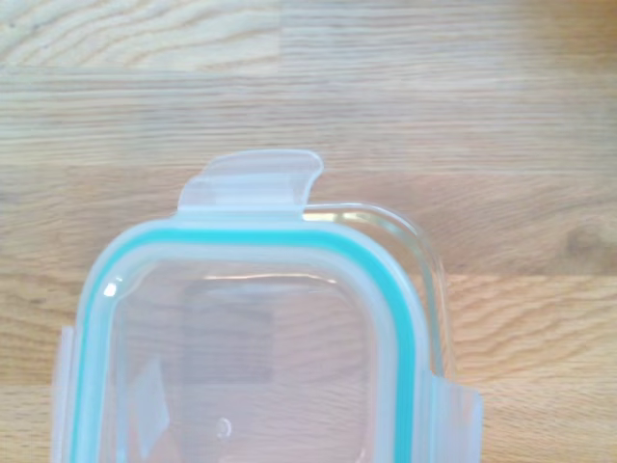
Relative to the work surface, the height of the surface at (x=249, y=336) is 0.0 cm.
